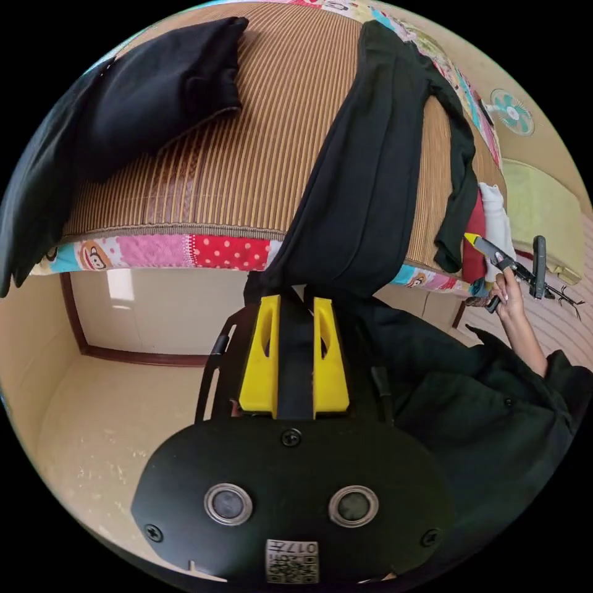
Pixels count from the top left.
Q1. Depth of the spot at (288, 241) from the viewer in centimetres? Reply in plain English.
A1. Roughly 22.3 cm.

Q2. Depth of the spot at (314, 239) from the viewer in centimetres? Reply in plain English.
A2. Roughly 23.5 cm.

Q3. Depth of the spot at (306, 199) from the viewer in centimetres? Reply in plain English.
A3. Roughly 19.9 cm.

